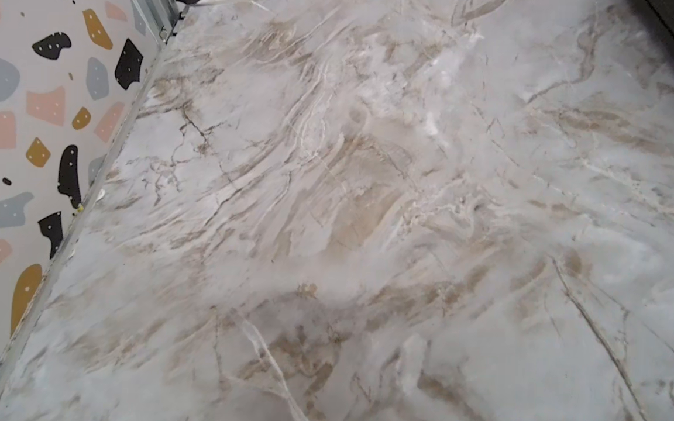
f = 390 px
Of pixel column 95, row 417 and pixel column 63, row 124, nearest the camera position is pixel column 95, row 417.
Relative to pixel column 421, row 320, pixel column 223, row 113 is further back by 12 cm.
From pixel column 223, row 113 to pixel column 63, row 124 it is 16 cm.
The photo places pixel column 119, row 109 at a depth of 42 cm.
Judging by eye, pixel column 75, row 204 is 36 cm from the camera.
